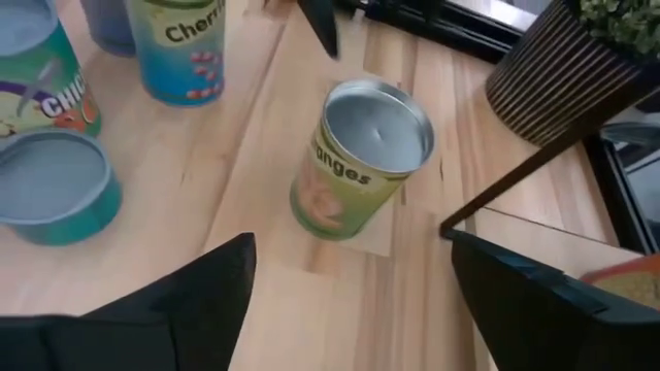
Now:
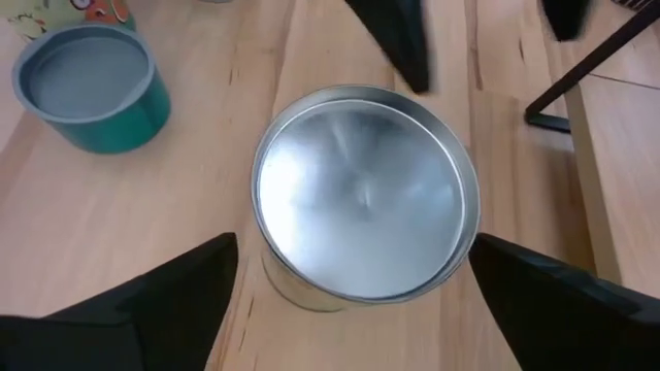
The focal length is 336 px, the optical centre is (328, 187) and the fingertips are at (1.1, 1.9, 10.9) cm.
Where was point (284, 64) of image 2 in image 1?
[233, 168]
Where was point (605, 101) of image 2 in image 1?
[493, 231]
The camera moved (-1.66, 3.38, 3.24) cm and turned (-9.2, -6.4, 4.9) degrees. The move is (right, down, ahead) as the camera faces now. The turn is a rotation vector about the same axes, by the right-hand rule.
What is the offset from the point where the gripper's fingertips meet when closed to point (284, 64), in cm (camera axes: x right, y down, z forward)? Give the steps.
Same point in image 1: (233, 168)
Lens distortion: small
Without the rotation = (233, 168) rotated by (9.2, 6.4, -4.9) degrees = (267, 121)
Shift in y = 121 - 64 = 57 px
Pixels from centre = 121 - 187 = -66 px
Depth = (focal length × move down - pixels from centre × move ahead) / shift = (336 × 3.38 - (-66) × 3.24) / 57 = (1135.68 - (-213.84)) / 57 = 1349.52 / 57 = 23.7 cm
Right of the camera = (x - centre x) × depth / focal length = (284 - 328) × 23.7 / 336 = -3.1 cm
Down from the camera = (y - centre y) × depth / focal length = (64 - 187) × 23.7 / 336 = -8.7 cm
From the fingertips = (right, down, depth) - fingertips = (-3.1, -8.7, 23.7) - (1.1, 1.9, 10.9) = (-4.2, -10.6, 12.8) cm
Would closing now pinch that exact spot? no
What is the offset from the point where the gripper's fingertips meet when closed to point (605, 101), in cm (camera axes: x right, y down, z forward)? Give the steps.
Same point in image 1: (493, 231)
Lens distortion: small
Without the rotation = (493, 231) rotated by (9.2, 6.4, -4.9) degrees = (543, 161)
Shift in x = 543 - 605 = -62 px
Pixels from centre = 543 - 328 = 215 px
Depth = (focal length × move right - pixels from centre × move ahead) / shift = (336 × (-1.66) - 215 × 3.24) / (-62) = (-557.76 - 696.6) / (-62) = -1254.36 / (-62) = 20.2 cm
Right of the camera ≈ 16.9 cm
Down from the camera ≈ -5.3 cm
From the fingertips = (right, down, depth) - fingertips = (16.9, -5.3, 20.2) - (1.1, 1.9, 10.9) = (15.8, -7.2, 9.3) cm
Would closing now pinch that exact spot? no
